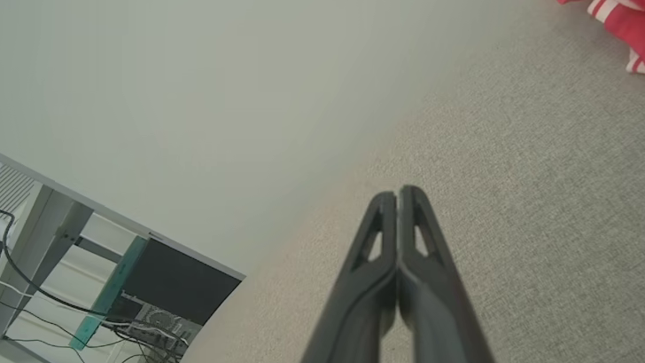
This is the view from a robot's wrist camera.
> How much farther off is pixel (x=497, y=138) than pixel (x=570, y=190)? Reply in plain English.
Subtracting the depth of pixel (x=570, y=190) from that of pixel (x=497, y=138) gives 8.1 cm.
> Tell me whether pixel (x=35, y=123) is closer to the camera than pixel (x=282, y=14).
no
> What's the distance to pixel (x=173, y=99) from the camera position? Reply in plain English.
The distance between the lens and pixel (x=173, y=99) is 88.4 cm.
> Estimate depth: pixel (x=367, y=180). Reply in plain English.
From the viewpoint of this photo, pixel (x=367, y=180) is 48.3 cm away.
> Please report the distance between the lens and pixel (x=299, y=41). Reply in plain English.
The camera sees pixel (x=299, y=41) at a depth of 78.2 cm.
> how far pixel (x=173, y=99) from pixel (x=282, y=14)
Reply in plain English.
A string stretched from pixel (x=173, y=99) to pixel (x=282, y=14) would measure 27.7 cm.
